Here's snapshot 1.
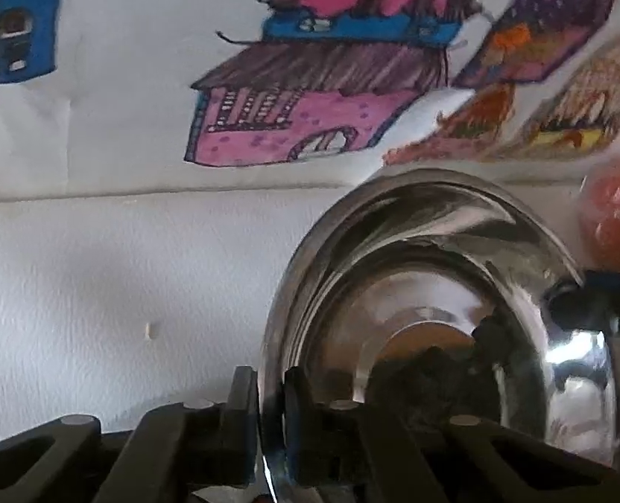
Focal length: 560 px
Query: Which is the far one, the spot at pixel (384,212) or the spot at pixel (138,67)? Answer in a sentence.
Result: That's the spot at pixel (384,212).
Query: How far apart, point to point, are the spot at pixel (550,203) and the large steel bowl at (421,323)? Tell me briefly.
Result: Roughly 13.9 centimeters.
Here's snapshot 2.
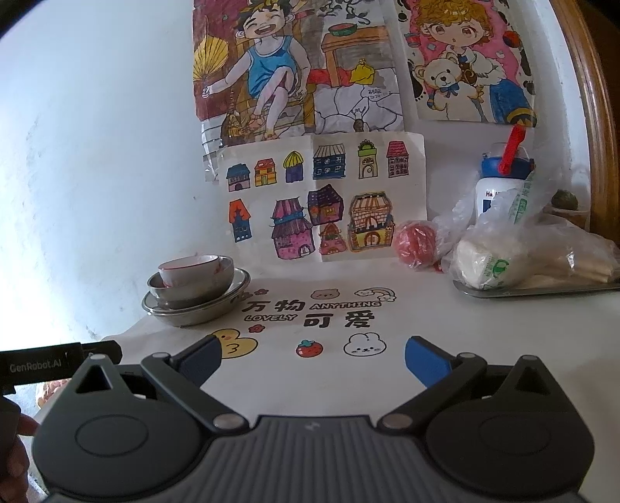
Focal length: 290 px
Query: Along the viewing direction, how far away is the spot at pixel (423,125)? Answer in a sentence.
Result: I'd estimate 41.9 centimeters.
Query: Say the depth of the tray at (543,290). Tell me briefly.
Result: About 26.7 centimeters.
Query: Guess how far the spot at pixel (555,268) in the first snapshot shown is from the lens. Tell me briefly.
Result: 20.4 centimeters, roughly.
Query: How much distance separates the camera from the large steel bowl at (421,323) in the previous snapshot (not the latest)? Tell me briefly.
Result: 19.5 centimeters or so.
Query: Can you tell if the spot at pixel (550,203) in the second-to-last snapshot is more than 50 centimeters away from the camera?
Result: No
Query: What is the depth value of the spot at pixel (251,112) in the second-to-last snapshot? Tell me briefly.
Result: 16.7 centimeters from the camera.
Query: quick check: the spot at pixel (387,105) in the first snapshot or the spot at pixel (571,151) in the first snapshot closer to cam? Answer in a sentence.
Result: The closer one is the spot at pixel (387,105) in the first snapshot.
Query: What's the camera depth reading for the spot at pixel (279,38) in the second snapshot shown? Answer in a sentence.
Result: The depth is 39.4 centimeters.
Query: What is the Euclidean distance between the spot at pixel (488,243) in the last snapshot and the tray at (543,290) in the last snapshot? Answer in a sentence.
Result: I get 9.6 centimeters.
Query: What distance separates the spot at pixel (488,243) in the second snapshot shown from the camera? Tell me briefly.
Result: Depth: 29.1 centimeters.
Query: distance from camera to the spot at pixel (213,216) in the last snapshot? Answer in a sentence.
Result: I'd say 53.5 centimeters.
